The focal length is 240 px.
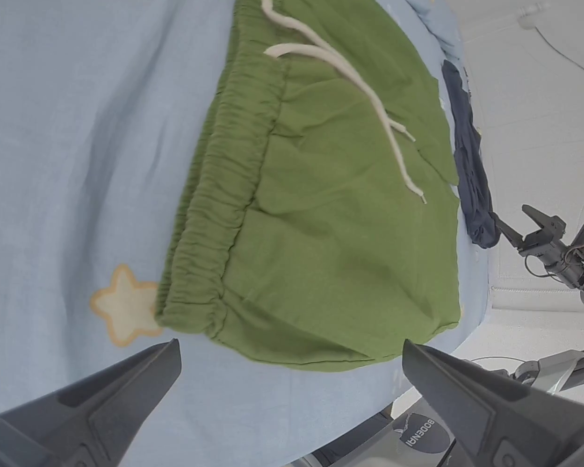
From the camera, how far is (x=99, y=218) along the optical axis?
93mm

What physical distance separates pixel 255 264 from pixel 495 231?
68.1cm

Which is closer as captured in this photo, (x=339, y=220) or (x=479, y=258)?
(x=339, y=220)

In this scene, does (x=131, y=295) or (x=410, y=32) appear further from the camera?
(x=410, y=32)

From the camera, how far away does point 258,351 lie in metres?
0.12

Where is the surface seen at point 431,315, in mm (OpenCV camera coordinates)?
(176, 105, 273)

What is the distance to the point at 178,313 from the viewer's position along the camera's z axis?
3.85 inches

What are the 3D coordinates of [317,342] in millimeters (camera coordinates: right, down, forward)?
(17, 71, 150)

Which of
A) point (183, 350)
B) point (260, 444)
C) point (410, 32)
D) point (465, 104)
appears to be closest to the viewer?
point (183, 350)

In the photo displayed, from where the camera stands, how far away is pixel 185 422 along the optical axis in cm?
10.7

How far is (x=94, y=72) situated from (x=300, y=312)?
0.17 m

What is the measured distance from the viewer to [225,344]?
0.375 ft

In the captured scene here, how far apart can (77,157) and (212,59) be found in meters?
0.10

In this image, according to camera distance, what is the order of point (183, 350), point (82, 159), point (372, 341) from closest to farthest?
point (82, 159)
point (183, 350)
point (372, 341)

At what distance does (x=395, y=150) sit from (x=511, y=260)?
0.91m

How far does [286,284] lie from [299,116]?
9.7 centimetres

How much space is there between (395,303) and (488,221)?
0.53 m

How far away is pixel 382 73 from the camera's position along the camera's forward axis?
0.752 ft

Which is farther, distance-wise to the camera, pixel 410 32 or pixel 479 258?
pixel 479 258

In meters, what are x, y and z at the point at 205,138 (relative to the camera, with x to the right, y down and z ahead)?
(-0.048, -0.053, 0.125)

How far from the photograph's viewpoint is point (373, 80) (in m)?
0.22

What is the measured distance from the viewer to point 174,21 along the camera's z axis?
111 millimetres

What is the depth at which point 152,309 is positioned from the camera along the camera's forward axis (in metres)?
0.11
